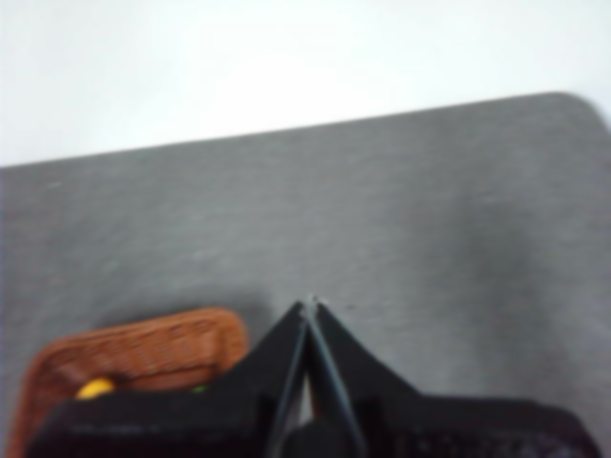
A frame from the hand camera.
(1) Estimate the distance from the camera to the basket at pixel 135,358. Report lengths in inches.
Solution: ~15.9 inches.
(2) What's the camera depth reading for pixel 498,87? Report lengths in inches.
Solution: ~22.8 inches.
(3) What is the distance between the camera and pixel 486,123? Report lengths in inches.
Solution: ~23.5 inches.
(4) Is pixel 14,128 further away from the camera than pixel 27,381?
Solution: Yes.
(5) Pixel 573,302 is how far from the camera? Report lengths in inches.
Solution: ~17.5 inches.
